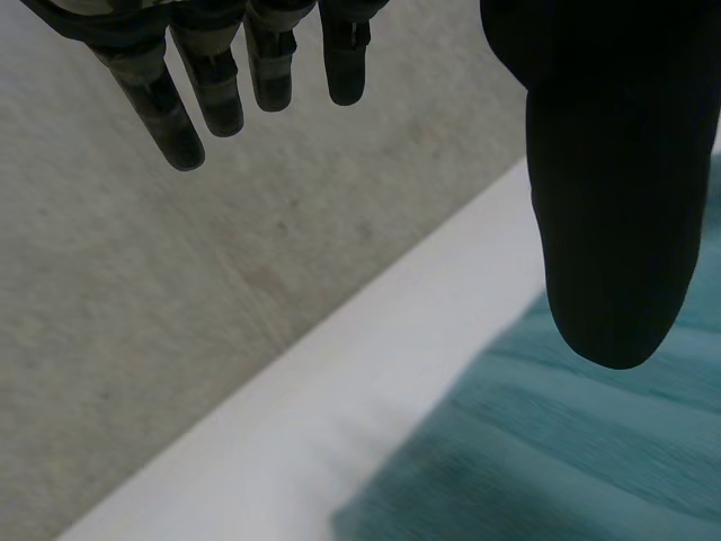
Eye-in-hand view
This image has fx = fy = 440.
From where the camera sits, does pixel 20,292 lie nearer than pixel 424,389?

no

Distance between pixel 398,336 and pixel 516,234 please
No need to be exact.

Best guess: 19 centimeters.

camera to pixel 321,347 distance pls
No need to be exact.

The depth is 56 centimeters.

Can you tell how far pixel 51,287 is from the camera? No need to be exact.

Around 51 centimeters.

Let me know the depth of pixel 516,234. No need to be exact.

52 centimeters.

